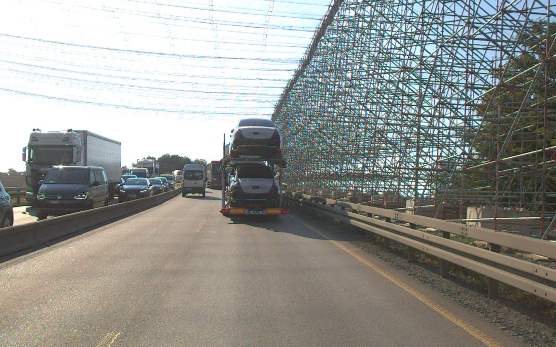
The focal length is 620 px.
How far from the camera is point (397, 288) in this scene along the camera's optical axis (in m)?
8.90

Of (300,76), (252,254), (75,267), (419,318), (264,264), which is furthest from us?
(300,76)

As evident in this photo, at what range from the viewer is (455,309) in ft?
24.5

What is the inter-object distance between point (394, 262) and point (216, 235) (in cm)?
641

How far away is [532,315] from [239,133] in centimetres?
1620

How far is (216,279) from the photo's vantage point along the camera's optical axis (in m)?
9.56

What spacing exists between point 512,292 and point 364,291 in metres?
1.97

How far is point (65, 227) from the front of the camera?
1629cm

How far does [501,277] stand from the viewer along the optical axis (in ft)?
24.4

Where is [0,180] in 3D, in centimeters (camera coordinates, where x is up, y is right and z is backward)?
(-16, -660, -1462)

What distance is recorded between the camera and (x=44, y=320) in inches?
260

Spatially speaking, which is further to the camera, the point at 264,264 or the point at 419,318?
the point at 264,264

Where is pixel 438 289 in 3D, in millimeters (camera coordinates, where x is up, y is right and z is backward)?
(-1584, 2293, -8840)

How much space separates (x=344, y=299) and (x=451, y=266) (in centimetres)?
315

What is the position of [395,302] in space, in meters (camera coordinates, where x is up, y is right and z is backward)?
(-1.56, 1.49, -7.84)

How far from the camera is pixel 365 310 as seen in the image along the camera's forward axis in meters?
7.39

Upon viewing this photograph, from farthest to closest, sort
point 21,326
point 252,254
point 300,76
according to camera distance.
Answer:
point 300,76 → point 252,254 → point 21,326

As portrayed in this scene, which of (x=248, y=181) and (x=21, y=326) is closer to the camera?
(x=21, y=326)

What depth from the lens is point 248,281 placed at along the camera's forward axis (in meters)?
9.40

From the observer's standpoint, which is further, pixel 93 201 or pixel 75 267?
pixel 93 201

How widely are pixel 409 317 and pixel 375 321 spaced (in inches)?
21.2

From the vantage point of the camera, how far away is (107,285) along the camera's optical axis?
880 centimetres

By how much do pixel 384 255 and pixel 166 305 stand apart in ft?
21.5
